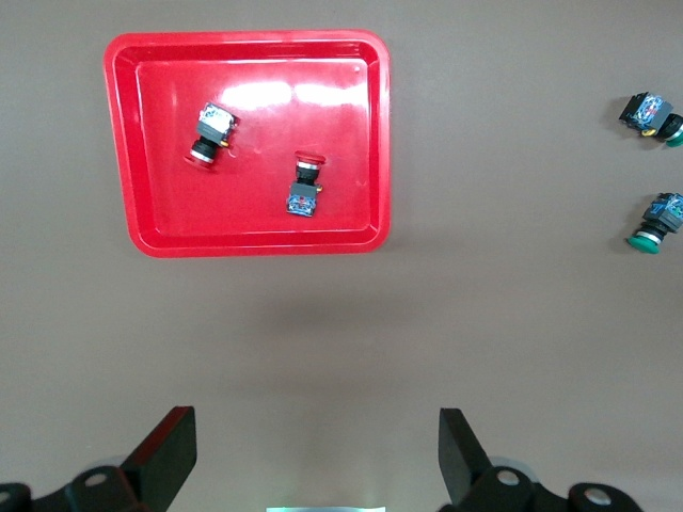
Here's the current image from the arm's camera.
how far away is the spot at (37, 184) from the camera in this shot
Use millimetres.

532 millimetres

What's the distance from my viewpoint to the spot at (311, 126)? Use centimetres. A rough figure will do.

52 centimetres

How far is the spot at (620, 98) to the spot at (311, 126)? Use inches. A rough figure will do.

16 inches

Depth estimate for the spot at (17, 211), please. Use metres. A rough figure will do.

0.54 metres

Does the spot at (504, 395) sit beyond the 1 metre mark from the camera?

No

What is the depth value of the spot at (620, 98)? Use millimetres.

523 millimetres

